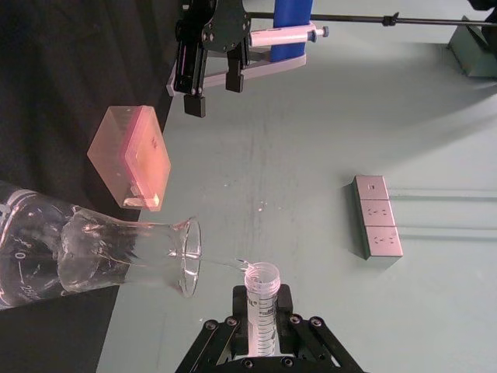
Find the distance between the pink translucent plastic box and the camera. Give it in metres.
0.326
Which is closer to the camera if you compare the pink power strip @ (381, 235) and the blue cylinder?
blue cylinder
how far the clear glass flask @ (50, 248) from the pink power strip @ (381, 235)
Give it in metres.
0.793
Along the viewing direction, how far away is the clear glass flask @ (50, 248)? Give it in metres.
0.152
